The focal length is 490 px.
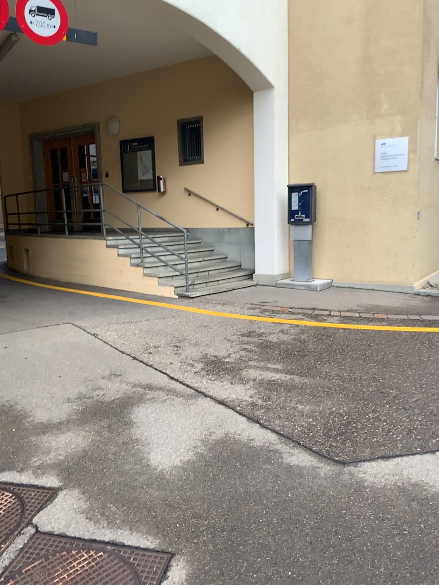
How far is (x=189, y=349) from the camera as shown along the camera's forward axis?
4.90 meters

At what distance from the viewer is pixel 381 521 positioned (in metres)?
2.36

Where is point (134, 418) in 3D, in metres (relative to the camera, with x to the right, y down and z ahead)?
(-0.59, 0.94, 3.44)

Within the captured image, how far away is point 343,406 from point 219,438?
1019mm

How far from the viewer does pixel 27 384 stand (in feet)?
13.2

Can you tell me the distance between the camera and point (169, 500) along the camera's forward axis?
99.6 inches

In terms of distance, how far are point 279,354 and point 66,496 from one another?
263 centimetres

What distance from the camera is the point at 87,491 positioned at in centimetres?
261

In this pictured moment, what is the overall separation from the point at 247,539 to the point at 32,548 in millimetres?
979

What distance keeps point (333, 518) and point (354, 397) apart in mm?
1479

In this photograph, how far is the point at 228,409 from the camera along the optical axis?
359 centimetres

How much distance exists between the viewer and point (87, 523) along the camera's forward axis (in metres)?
2.36

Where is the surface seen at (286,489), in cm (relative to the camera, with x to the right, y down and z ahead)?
(36, 109, 262)

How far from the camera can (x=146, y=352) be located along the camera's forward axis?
482 cm

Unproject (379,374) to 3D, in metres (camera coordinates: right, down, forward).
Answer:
(1.39, 0.77, 4.20)

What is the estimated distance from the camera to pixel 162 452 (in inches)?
118

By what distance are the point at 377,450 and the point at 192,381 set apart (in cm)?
164
